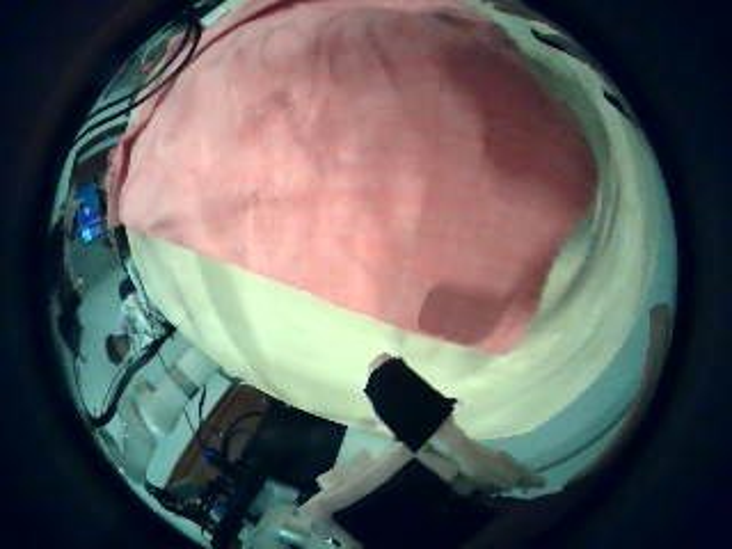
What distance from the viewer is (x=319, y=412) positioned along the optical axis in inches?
8.81

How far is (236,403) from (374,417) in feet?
5.58

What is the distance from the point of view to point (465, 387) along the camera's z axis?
4.45 inches

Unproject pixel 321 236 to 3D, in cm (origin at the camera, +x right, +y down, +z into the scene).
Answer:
(-1.9, -1.7, 8.5)

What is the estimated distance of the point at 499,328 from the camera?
81mm

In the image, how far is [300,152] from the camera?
0.222ft

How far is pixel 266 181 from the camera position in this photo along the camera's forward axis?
78 millimetres

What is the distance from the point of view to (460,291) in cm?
7.9

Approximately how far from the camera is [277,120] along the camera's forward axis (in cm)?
6.2

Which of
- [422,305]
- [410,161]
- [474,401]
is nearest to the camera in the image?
[410,161]

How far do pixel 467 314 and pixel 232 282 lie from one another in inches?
6.74

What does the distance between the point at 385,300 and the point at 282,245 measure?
2.59 inches

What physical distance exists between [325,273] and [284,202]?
4.4 centimetres

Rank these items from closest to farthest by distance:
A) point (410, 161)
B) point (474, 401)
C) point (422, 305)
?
point (410, 161) → point (422, 305) → point (474, 401)

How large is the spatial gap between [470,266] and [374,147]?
67mm

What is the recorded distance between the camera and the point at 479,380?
0.347 ft

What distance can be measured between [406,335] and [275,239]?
0.10 metres

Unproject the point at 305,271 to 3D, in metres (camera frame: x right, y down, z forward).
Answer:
(-0.032, 0.001, 0.097)

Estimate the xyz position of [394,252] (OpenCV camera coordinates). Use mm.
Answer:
(16, -8, 79)

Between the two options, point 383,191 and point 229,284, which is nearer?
point 383,191

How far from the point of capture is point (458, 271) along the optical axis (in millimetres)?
75

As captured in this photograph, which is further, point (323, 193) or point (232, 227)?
point (232, 227)
